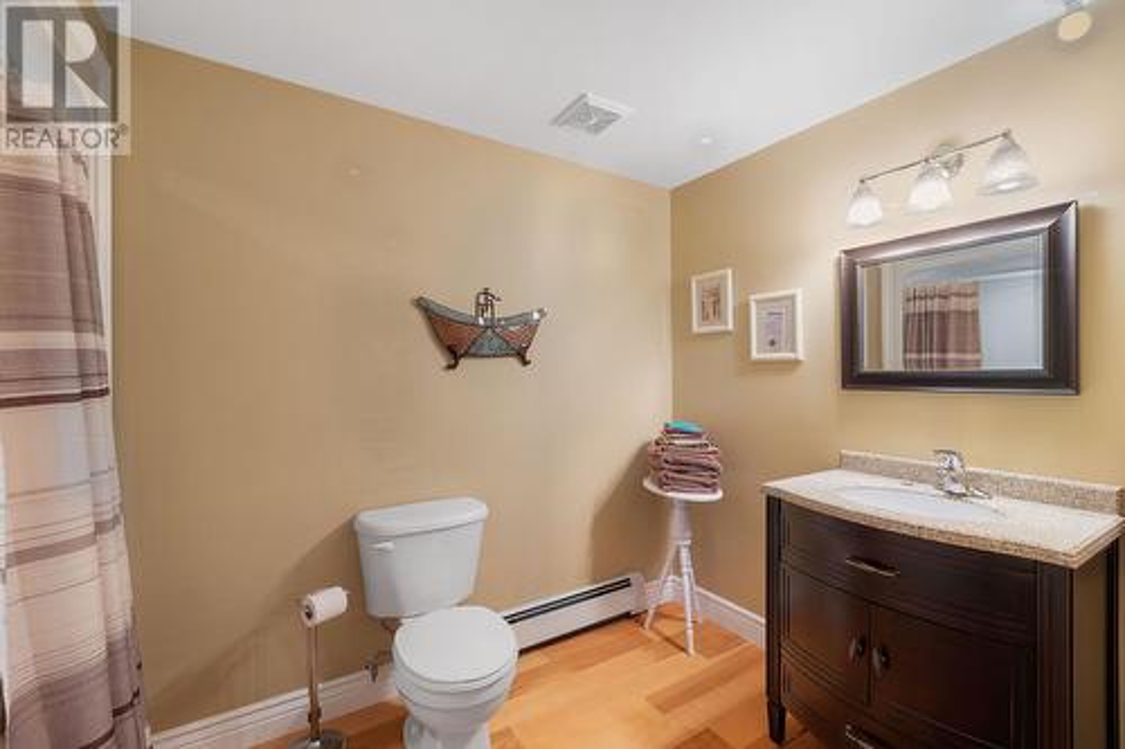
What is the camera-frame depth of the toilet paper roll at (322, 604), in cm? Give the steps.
Edges: (300, 615), (348, 596)
Actual size across the line of sight ≈ 16.4 cm
Apparent size = √((348 − 300)² + (615 − 596)²) = 52 px
Focal length ≈ 480 px
Distance from the camera = focal length × actual size / apparent size = 480 × 16.4 / 52 = 151.4 cm
